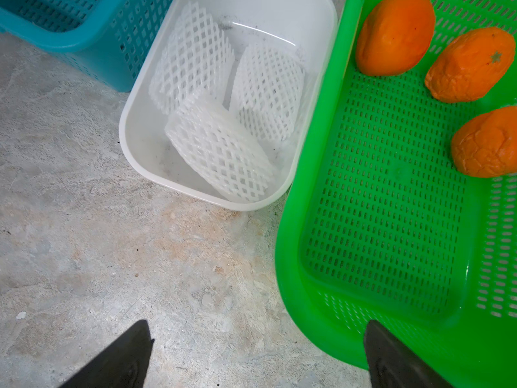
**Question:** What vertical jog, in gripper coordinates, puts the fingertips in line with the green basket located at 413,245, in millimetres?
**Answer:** down 64 mm

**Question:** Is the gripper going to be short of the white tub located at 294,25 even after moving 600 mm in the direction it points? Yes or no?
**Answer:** no

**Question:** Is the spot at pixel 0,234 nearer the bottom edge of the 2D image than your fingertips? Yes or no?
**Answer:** no

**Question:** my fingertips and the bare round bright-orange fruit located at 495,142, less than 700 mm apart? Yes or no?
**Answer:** yes

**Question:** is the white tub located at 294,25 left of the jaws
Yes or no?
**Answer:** no

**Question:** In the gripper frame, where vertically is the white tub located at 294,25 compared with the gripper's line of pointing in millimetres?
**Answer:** up 153 mm

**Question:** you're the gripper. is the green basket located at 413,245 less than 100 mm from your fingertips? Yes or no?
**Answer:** no

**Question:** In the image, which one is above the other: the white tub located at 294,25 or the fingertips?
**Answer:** the white tub located at 294,25

